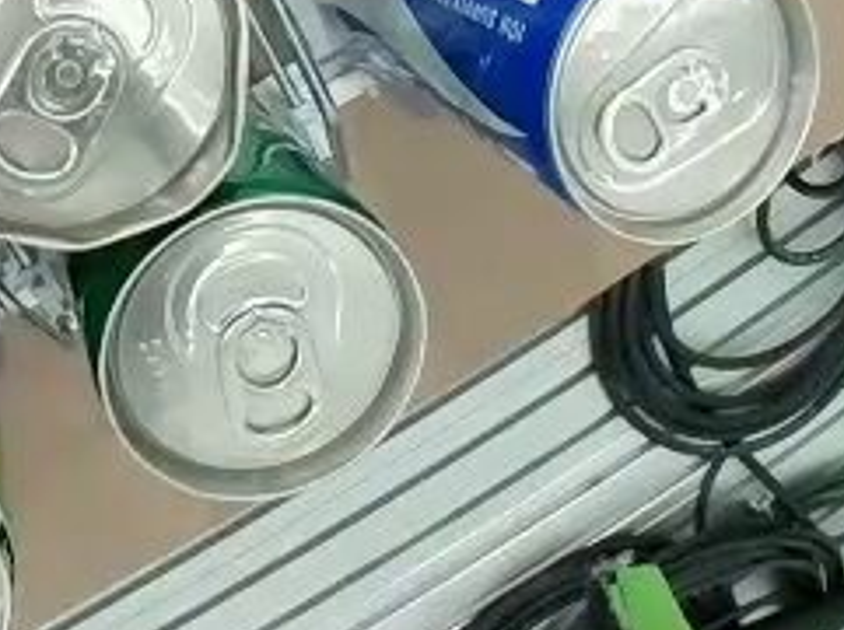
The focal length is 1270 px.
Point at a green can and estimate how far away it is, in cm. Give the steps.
Pixel: (260, 323)
Edges: (118, 429), (379, 229)
Size in pixels = sqrt((379 - 118)**2 + (429 - 229)**2) = 329 px
Physical size ~ 4.9 cm
Distance = focal length * physical size / size in pixels = 1270 * 4.9 / 329 = 18.9 cm
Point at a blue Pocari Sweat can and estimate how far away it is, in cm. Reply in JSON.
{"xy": [635, 50], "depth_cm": 18.9}
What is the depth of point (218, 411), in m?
0.191
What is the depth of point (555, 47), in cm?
18.6
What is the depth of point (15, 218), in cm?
17.1
